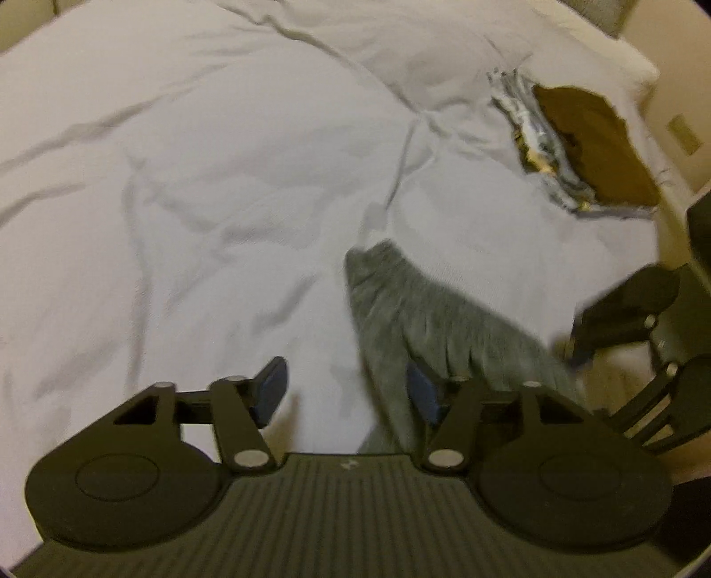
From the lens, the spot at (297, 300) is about 23.3 centimetres away.
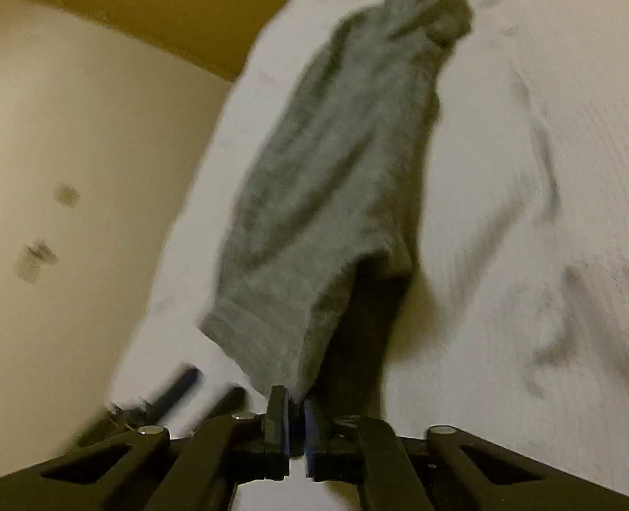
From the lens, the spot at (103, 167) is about 194.4 centimetres away.
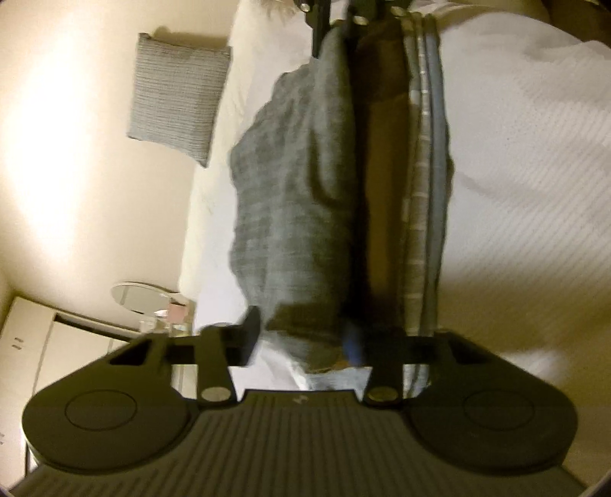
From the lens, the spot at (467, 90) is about 12.1 centimetres away.
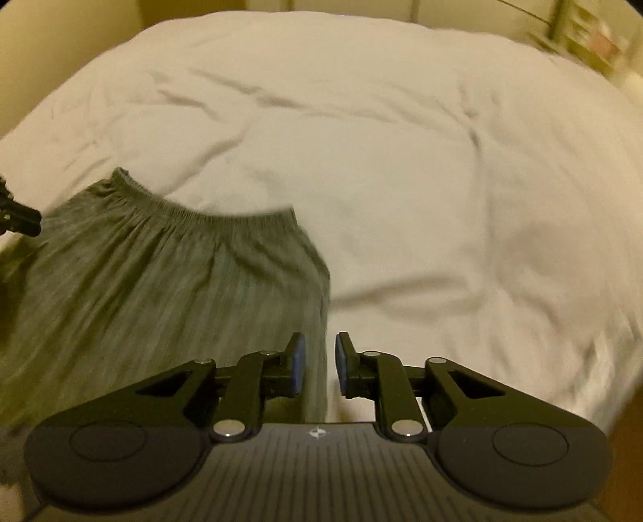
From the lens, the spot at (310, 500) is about 4.0 centimetres away.
